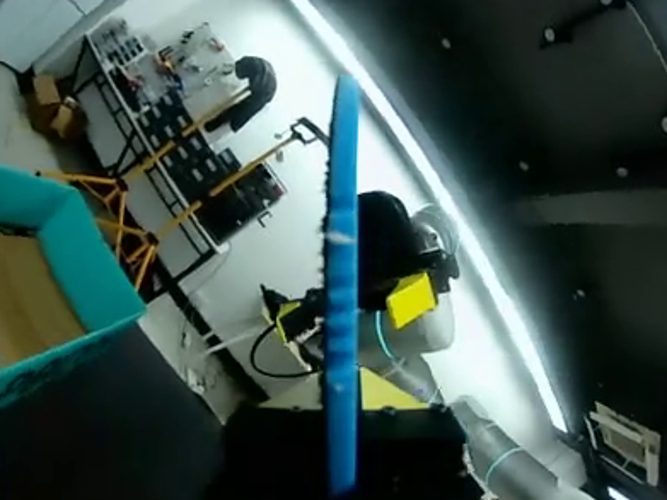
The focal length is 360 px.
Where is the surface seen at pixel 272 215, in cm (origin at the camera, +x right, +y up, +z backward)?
(-52.1, 29.0, -301.7)

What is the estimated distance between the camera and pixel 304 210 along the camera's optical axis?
3.062m

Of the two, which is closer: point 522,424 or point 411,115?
point 411,115

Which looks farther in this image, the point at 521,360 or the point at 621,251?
the point at 521,360

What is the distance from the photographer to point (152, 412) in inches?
24.25

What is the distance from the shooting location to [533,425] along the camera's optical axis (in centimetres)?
361.7

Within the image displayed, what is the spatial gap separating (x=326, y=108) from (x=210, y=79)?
110.1 cm

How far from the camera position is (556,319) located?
3330mm

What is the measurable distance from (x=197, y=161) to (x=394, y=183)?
67.79 inches

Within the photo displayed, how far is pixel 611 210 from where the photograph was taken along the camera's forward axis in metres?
2.056

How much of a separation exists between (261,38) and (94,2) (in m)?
1.636

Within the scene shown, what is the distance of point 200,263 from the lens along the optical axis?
285.3 cm

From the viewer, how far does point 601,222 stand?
223.7 centimetres

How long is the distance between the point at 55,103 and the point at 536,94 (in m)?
3.793

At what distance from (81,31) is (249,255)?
2537mm

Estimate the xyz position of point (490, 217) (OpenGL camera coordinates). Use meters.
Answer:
(1.473, 0.301, -3.143)

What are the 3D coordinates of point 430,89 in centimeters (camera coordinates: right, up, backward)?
(88.6, 146.4, -296.9)

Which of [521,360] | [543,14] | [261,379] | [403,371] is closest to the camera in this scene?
[403,371]

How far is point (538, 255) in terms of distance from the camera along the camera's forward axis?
3.232 metres

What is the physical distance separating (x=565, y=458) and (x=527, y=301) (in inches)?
97.18

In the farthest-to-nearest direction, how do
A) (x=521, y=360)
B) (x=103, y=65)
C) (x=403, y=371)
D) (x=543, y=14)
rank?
(x=521, y=360) > (x=103, y=65) > (x=543, y=14) > (x=403, y=371)

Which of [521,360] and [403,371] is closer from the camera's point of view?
[403,371]

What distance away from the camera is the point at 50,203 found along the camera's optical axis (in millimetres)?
513
